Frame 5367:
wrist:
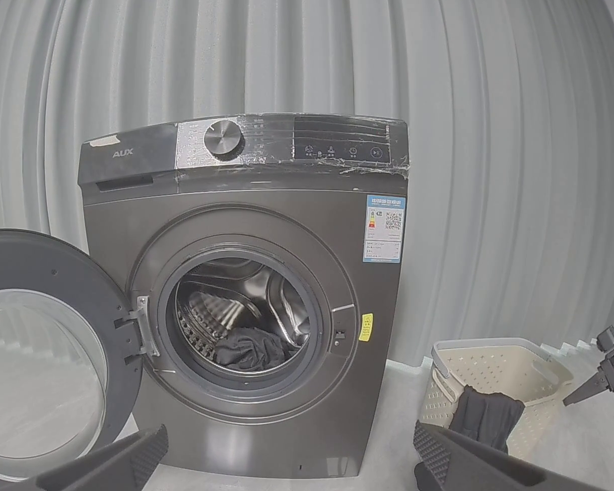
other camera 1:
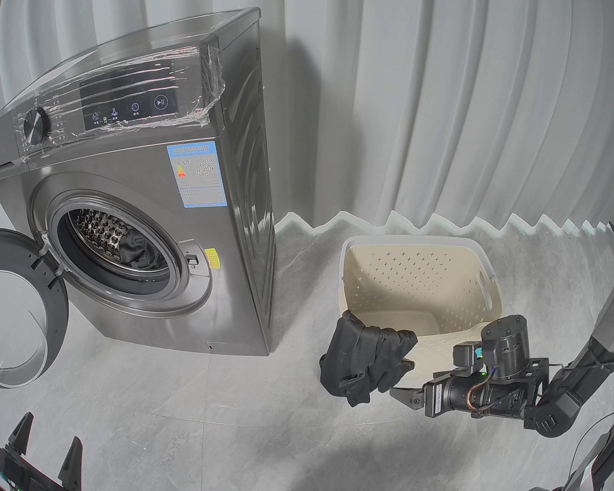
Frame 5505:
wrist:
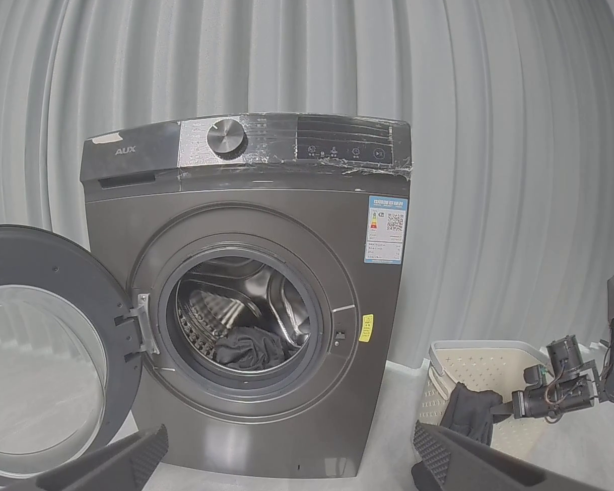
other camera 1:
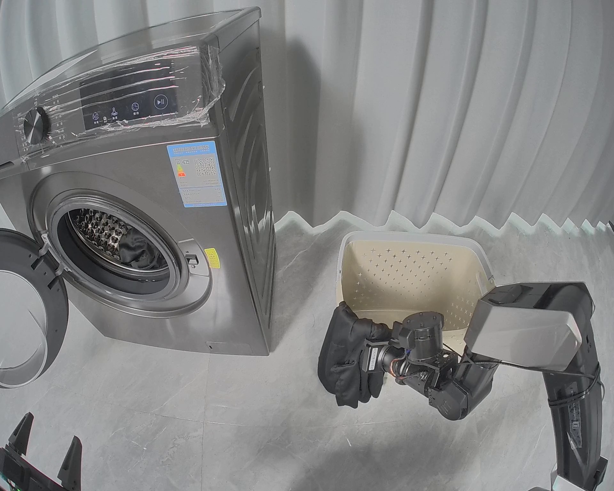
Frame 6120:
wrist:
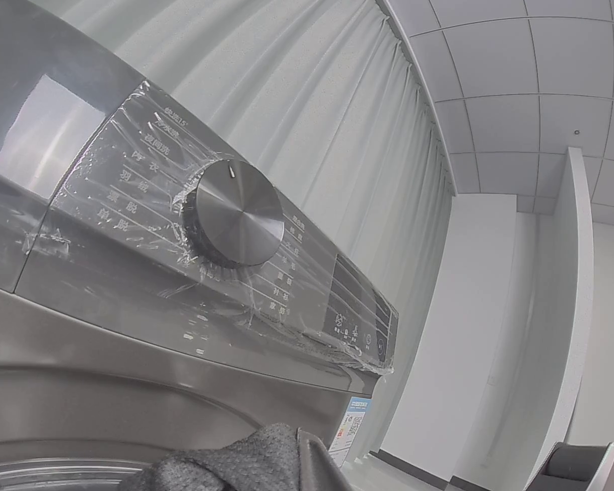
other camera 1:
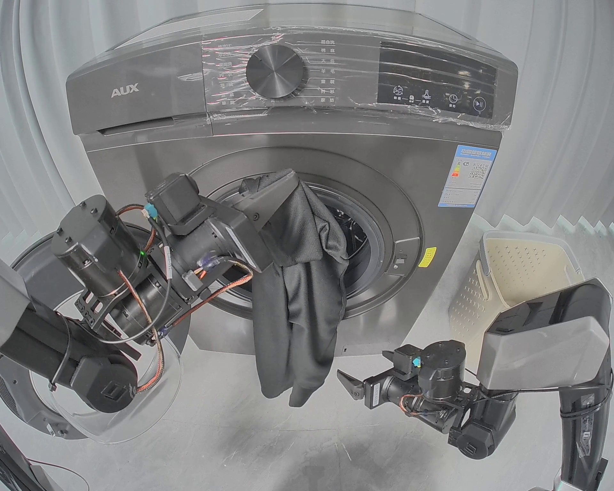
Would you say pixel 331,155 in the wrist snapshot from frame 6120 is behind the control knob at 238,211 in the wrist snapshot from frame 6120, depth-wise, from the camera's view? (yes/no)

yes

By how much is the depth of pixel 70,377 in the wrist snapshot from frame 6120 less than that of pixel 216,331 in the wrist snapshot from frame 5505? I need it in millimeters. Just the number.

540

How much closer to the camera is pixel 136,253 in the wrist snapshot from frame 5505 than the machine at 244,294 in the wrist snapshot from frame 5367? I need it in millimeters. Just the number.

306

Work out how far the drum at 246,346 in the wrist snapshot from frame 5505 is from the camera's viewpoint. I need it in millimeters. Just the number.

590

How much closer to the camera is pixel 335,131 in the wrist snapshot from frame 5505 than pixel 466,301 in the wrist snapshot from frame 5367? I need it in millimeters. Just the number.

636

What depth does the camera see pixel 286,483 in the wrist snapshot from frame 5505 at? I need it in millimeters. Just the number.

518

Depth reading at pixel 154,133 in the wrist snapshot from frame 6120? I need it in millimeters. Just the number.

117

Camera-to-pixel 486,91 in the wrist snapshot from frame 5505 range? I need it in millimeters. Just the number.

904

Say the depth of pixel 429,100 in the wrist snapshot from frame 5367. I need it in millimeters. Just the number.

944

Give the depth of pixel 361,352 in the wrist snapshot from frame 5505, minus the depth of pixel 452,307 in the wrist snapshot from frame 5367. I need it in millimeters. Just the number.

-601

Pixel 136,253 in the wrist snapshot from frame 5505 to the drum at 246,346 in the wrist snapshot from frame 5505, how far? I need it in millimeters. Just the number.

332

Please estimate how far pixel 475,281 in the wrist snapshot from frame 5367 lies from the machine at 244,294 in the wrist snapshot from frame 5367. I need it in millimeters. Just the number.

1005

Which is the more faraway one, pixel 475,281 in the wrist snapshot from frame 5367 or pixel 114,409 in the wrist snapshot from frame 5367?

pixel 475,281 in the wrist snapshot from frame 5367

